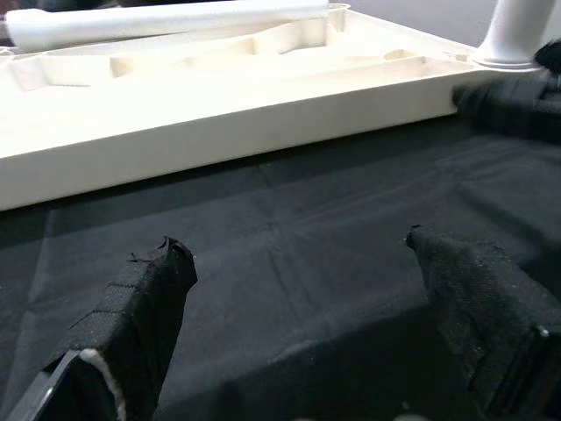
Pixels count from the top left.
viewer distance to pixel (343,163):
0.27 meters
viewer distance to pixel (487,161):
0.28 meters
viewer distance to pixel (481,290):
0.07 meters
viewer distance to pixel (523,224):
0.23 meters
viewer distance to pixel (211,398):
0.15 meters
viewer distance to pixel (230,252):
0.22 meters
